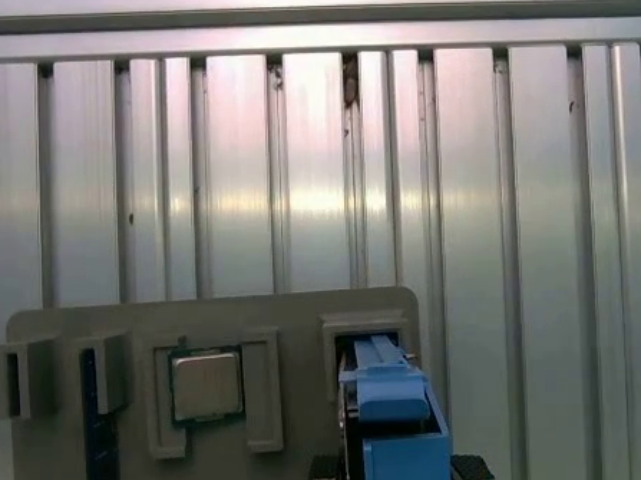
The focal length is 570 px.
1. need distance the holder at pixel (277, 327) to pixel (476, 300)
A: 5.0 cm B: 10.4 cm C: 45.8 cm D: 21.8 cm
B
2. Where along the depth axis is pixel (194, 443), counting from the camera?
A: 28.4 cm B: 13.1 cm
A
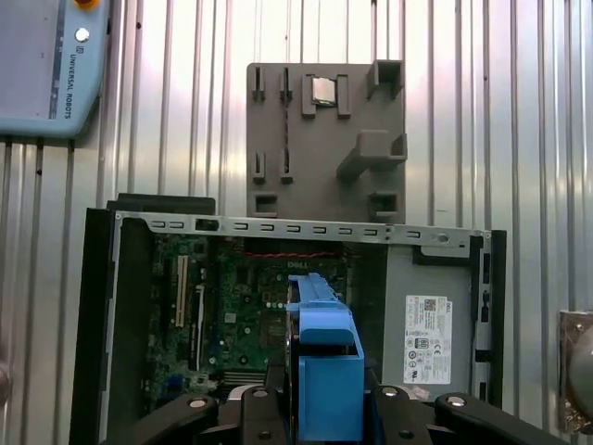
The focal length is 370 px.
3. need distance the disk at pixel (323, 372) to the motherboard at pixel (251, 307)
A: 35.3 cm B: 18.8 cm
A
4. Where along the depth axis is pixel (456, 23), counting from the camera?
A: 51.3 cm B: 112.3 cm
A
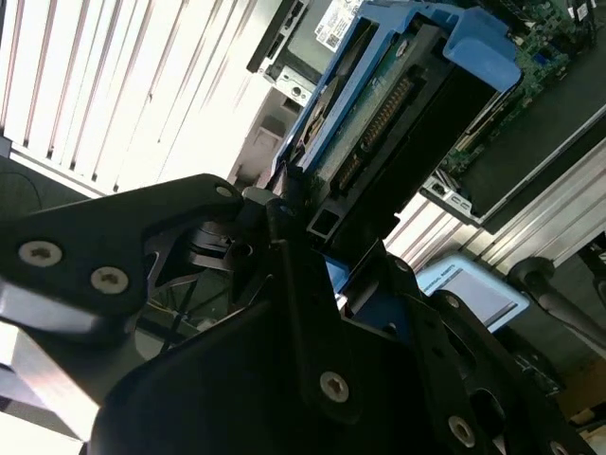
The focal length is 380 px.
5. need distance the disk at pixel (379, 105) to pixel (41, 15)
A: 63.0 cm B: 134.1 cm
A
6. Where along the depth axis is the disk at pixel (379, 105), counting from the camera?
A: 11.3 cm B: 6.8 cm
A
